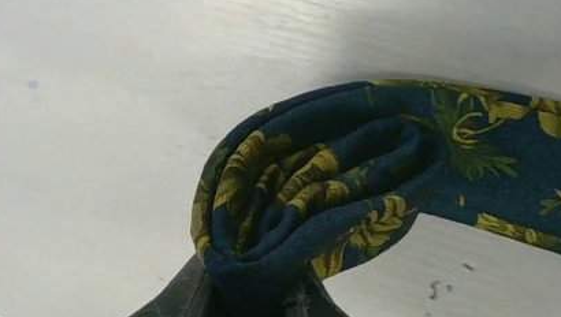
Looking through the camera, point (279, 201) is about 138 mm away.
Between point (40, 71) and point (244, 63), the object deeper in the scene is point (40, 71).
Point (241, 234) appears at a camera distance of 129 mm.
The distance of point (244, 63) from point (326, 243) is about 85 mm.
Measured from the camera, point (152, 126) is 218 mm away.
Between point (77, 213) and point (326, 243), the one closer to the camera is point (326, 243).
